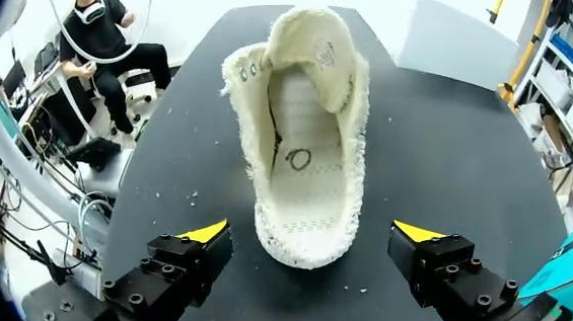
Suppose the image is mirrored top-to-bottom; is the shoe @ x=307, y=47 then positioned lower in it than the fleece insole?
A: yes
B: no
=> A
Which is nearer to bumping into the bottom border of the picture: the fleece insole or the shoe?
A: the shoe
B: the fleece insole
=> B
